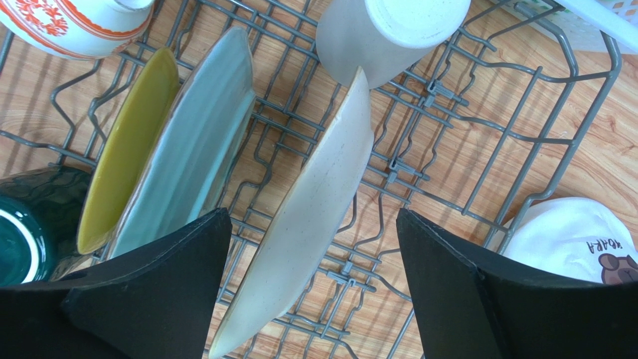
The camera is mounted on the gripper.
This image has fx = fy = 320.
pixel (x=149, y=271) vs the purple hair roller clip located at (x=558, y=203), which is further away no purple hair roller clip in this image
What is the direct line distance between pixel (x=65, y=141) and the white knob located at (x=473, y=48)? not found
